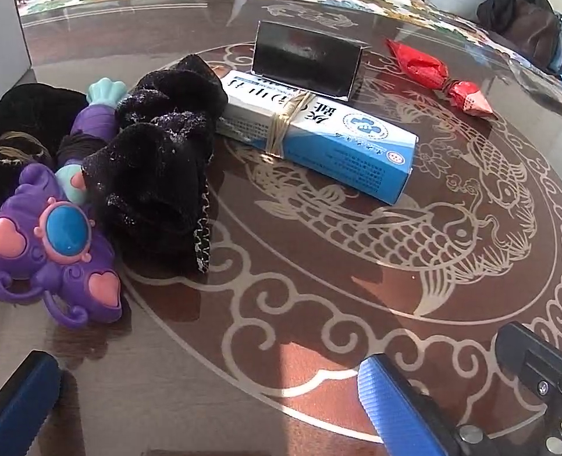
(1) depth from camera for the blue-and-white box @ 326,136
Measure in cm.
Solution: 16.2
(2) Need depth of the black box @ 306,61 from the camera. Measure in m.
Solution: 0.178
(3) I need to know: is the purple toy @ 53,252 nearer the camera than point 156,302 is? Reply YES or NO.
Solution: YES
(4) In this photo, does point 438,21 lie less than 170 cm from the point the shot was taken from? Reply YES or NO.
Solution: YES
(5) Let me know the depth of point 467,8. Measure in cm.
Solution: 101.9
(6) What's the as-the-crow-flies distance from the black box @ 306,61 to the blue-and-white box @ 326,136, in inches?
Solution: 2.0
